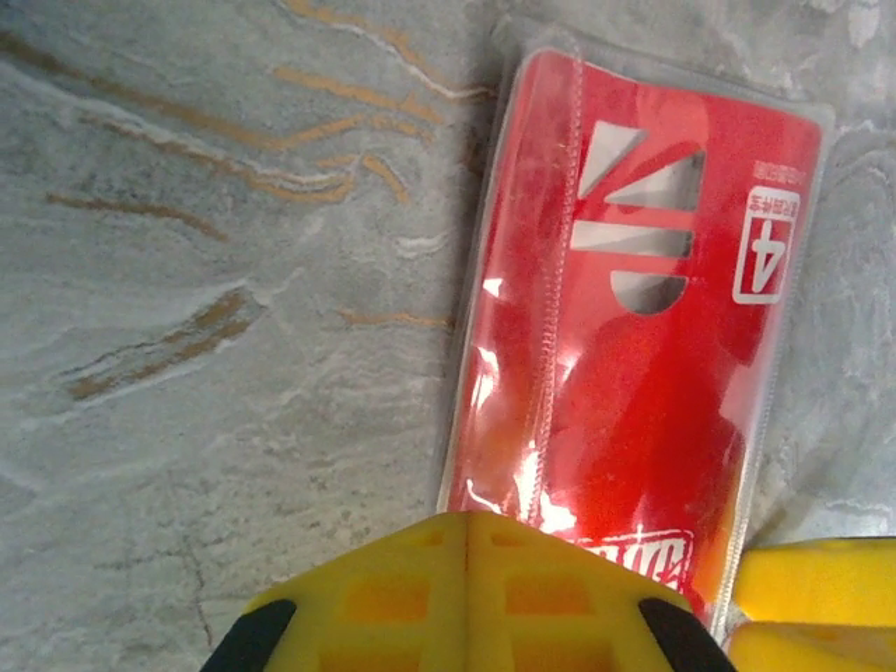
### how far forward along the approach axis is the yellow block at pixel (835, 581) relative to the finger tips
About 3.6 cm.

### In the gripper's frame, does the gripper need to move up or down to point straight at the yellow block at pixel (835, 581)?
Go down.

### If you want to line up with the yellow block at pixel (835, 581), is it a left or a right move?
The answer is right.

